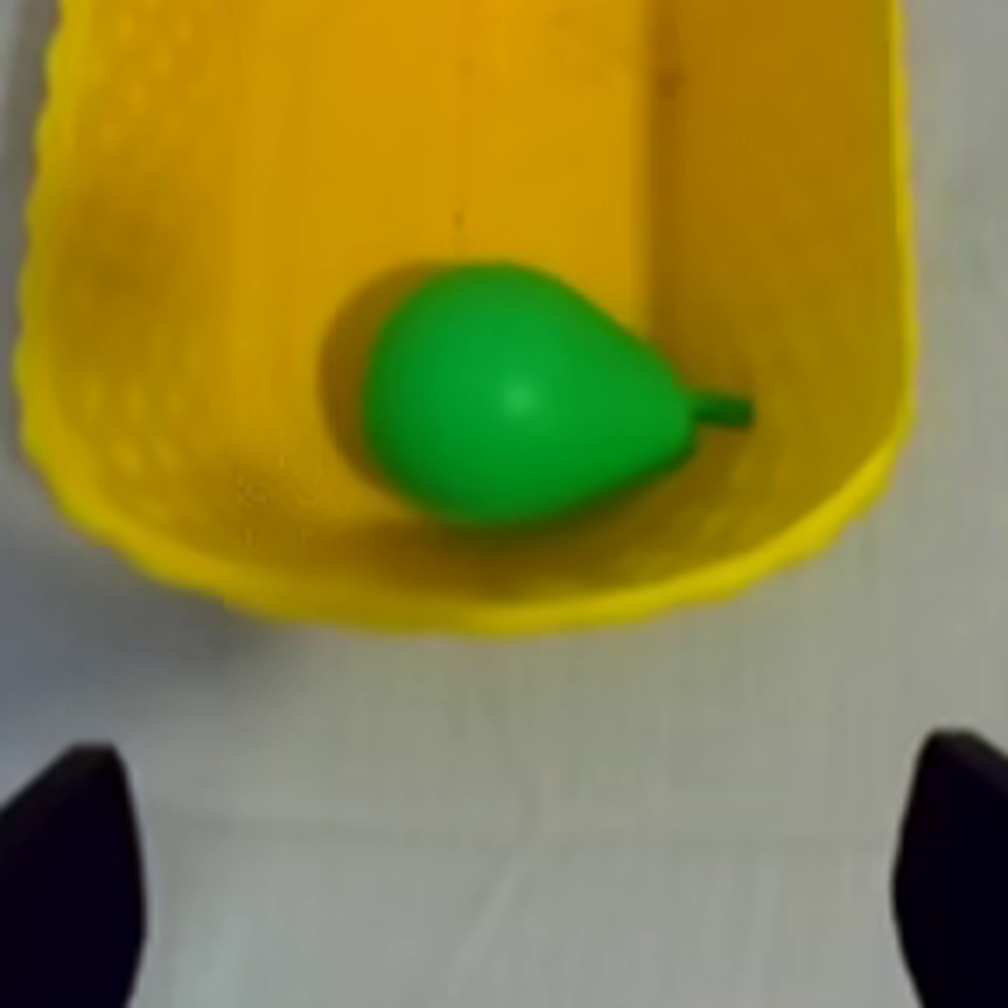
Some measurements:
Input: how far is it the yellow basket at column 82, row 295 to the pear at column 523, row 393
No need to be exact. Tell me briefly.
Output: They're about 11 centimeters apart.
